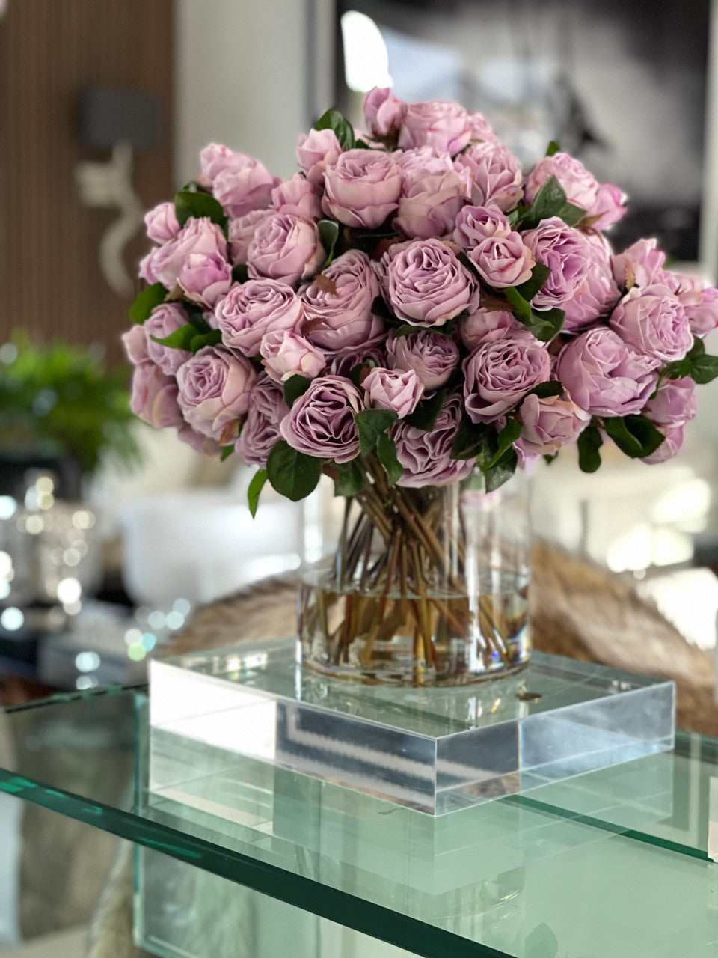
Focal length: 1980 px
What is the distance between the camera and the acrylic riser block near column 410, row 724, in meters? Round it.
1.67 m
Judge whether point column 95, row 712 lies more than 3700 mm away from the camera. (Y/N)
N
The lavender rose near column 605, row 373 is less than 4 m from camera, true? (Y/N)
Y
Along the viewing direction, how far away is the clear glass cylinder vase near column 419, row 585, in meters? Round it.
1.78 m
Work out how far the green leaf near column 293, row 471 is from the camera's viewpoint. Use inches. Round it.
66 in
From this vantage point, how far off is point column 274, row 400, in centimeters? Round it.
169 cm
